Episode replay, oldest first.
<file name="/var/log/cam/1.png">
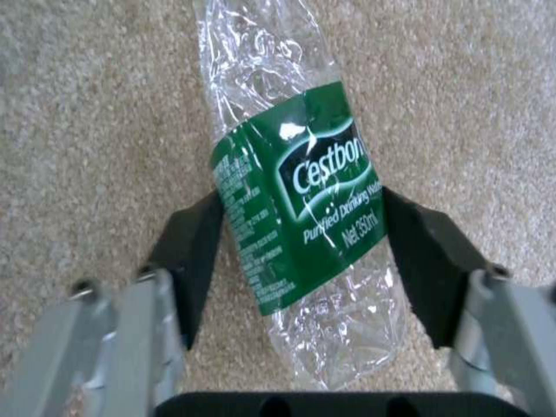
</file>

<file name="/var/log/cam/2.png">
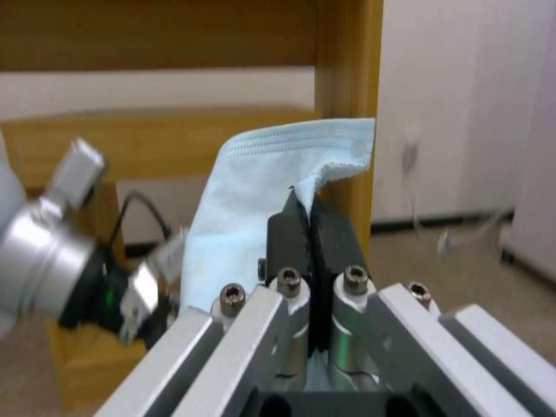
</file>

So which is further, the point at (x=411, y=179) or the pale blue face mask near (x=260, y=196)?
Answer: the point at (x=411, y=179)
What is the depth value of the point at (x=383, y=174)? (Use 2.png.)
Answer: 63.2 inches
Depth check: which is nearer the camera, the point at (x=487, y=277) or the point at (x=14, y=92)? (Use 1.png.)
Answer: the point at (x=487, y=277)
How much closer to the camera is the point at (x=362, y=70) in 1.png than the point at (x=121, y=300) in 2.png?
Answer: 3.1 inches
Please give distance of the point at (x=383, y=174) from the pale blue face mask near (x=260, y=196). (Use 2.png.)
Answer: 62.8 inches
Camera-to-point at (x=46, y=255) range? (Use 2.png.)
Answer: 8.7 inches
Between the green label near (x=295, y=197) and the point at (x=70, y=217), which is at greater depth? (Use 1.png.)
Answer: the point at (x=70, y=217)
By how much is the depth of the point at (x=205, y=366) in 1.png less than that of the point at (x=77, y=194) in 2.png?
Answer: 3.6 inches
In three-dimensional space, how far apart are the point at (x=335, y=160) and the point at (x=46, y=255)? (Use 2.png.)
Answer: 9.2 inches
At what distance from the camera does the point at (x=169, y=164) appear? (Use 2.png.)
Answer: 22.8 inches
